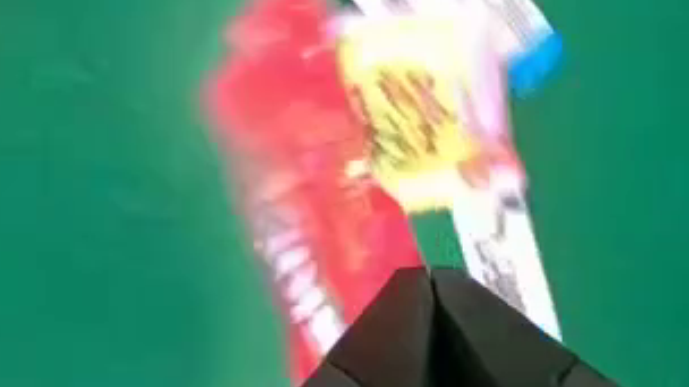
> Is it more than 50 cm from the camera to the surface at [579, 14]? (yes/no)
no
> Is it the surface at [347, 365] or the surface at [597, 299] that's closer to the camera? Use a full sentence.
Comparing the surface at [347, 365] and the surface at [597, 299], the smaller distance from the camera belongs to the surface at [347, 365].
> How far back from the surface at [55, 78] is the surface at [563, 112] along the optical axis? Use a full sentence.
With the surface at [55, 78] set to zero depth, the surface at [563, 112] sits at 4.6 cm.
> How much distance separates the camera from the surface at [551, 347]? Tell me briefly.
The depth of the surface at [551, 347] is 7.8 cm.
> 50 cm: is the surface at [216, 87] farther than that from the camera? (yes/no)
no
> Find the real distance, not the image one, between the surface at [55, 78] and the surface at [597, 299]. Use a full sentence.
The distance of the surface at [55, 78] from the surface at [597, 299] is about 22.1 cm.
